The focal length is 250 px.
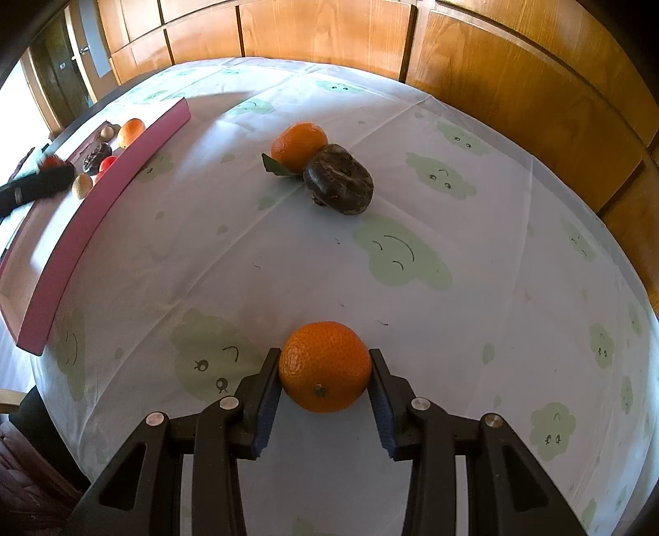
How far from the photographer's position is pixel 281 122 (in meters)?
0.21

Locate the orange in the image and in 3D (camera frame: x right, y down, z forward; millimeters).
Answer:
(324, 367), at (0, 29, 91)

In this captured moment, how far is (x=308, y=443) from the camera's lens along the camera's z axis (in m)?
0.11

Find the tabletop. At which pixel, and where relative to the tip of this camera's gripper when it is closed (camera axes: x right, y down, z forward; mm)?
(453, 231), offset (91, -77, 32)

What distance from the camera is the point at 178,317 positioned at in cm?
12.7

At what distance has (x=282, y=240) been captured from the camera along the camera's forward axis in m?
0.15

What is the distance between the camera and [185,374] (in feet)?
0.38

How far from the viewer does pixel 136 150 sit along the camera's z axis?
0.535 ft

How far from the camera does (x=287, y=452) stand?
103 mm

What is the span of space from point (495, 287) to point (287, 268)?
0.14 meters

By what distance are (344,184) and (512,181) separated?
0.20 m

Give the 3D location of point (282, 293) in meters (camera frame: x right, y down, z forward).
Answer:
(-0.023, 0.003, 0.137)

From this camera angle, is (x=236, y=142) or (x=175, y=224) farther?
(x=236, y=142)

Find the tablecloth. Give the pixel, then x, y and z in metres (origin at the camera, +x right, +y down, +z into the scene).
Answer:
(412,248), at (0.056, -0.026, 0.154)

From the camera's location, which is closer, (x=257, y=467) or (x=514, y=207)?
(x=257, y=467)

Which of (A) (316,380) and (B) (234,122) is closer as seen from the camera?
(A) (316,380)

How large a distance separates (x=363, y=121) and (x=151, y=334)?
0.25 metres

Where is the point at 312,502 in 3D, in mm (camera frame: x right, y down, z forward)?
(-6, 106, 92)

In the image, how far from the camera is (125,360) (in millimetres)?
112

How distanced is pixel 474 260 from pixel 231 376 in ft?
0.55
